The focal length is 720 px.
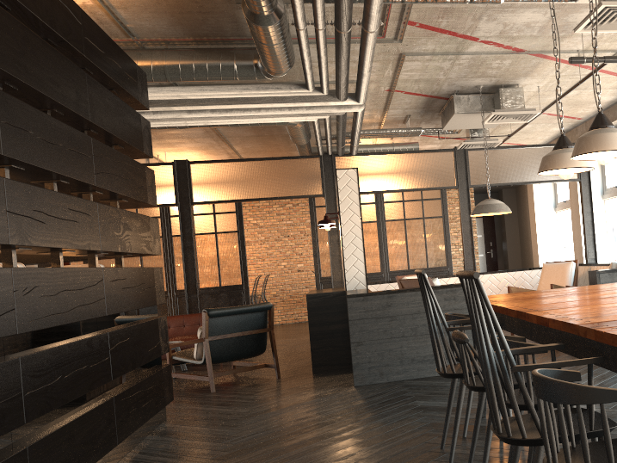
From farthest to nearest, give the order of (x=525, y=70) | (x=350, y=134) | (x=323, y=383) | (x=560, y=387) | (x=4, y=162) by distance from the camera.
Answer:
1. (x=350, y=134)
2. (x=525, y=70)
3. (x=323, y=383)
4. (x=4, y=162)
5. (x=560, y=387)

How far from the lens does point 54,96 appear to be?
4.27 metres

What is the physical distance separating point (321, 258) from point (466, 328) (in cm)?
822

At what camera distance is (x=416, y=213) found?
11815mm

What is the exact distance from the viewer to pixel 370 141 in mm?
12077

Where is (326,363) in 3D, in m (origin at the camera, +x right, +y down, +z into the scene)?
(0.20, 1.38, 7.71)

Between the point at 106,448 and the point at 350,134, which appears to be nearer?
the point at 106,448

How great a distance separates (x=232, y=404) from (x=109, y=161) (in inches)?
94.6

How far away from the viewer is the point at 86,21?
194 inches

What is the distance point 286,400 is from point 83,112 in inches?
111

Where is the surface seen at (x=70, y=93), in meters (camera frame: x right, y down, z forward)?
(-1.25, -0.76, 4.53)

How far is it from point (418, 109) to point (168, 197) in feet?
12.2

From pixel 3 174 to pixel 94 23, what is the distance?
61.7 inches

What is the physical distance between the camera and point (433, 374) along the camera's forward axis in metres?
6.49

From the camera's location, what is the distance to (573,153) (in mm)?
3584

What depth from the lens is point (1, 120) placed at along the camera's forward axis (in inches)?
142

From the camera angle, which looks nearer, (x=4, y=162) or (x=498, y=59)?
(x=4, y=162)

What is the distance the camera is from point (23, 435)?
363cm

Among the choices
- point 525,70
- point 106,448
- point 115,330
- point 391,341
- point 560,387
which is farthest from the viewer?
point 525,70

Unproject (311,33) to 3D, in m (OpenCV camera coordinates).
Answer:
(0.05, -1.70, 6.47)

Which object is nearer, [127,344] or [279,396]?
[127,344]

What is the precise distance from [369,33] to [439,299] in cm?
254

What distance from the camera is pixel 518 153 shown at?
35.3 feet
